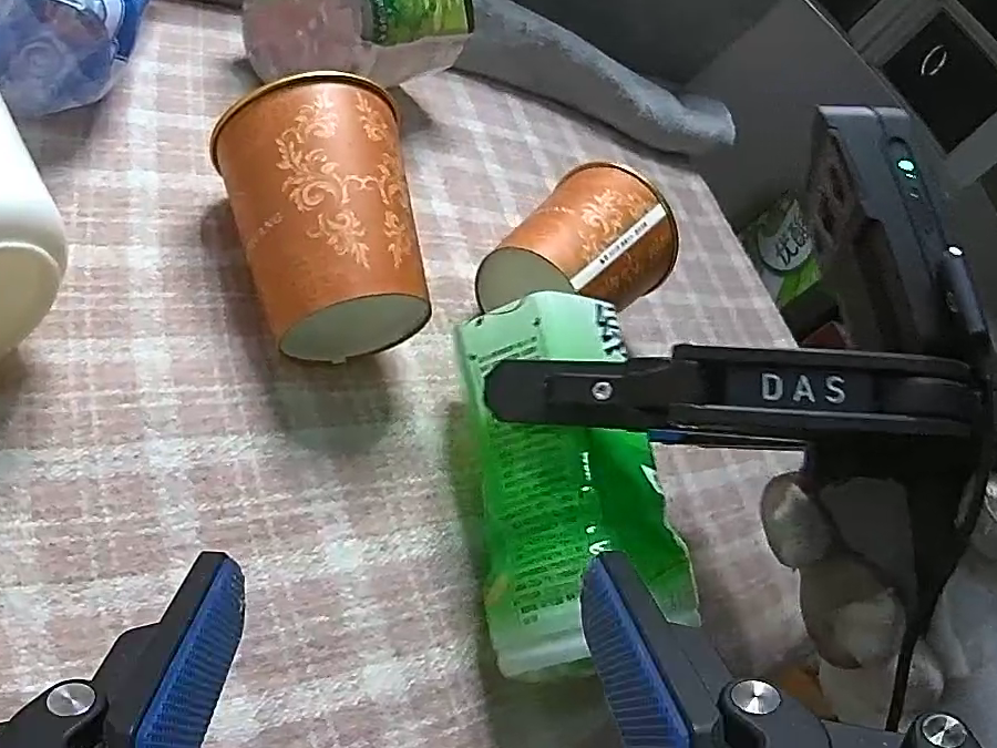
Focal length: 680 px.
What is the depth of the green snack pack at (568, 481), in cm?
20.6
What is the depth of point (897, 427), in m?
0.129
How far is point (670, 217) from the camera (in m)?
0.293
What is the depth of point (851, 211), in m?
0.164
